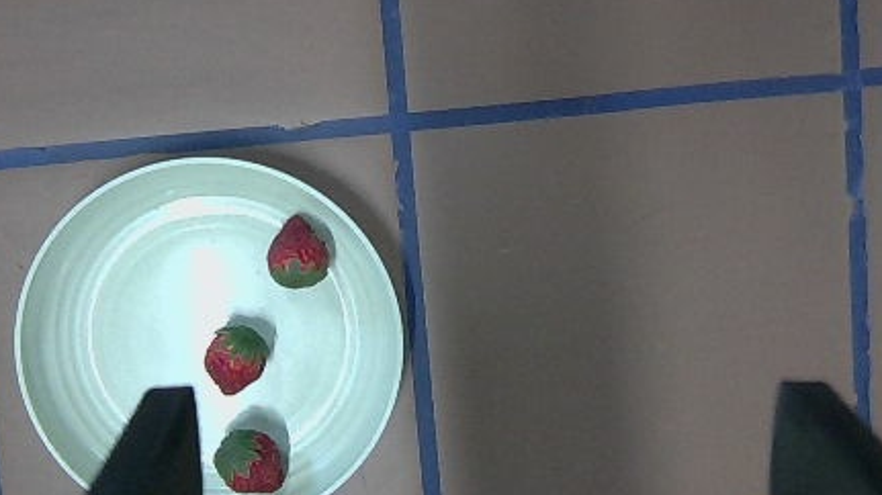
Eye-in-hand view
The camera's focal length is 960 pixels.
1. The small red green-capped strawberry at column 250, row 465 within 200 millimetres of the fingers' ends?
No.
